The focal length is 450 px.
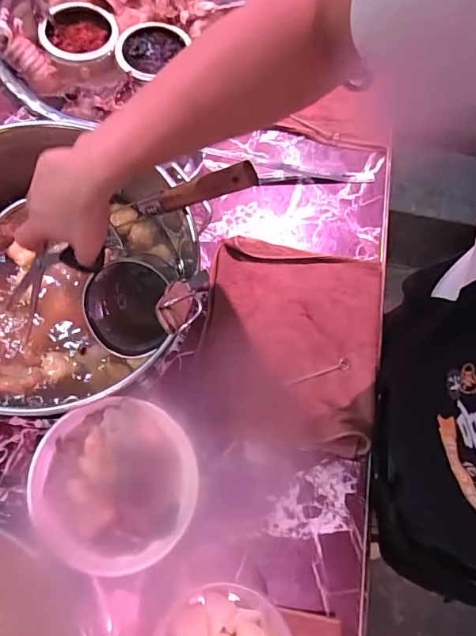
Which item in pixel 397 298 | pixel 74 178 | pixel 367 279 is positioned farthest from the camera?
pixel 397 298

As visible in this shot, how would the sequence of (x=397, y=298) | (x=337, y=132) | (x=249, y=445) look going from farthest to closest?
(x=397, y=298) → (x=337, y=132) → (x=249, y=445)

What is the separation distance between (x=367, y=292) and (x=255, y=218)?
0.616 ft

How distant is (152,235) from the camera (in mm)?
652

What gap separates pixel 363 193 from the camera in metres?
0.704

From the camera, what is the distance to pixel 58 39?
2.337 feet

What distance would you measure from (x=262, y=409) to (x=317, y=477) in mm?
104

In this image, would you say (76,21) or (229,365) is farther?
(76,21)

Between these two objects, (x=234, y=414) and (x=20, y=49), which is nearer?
(x=234, y=414)

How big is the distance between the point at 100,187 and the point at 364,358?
403 millimetres

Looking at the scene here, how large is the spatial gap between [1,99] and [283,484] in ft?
2.282

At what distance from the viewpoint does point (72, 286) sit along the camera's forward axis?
59.1 cm

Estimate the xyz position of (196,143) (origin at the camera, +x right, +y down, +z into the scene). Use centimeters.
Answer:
(-3.8, -15.4, 39.8)

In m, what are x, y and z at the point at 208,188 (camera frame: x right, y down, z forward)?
(-0.032, -0.134, 0.467)

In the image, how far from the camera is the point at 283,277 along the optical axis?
0.631m

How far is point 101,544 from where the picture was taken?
0.443m

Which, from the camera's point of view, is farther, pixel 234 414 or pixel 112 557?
pixel 234 414

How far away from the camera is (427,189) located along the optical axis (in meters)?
1.795

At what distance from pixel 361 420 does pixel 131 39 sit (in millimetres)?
696

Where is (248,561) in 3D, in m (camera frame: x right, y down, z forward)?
(0.010, 0.280, 0.515)

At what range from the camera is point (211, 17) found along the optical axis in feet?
2.511

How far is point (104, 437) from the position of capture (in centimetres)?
46.8

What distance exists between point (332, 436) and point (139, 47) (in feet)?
2.221
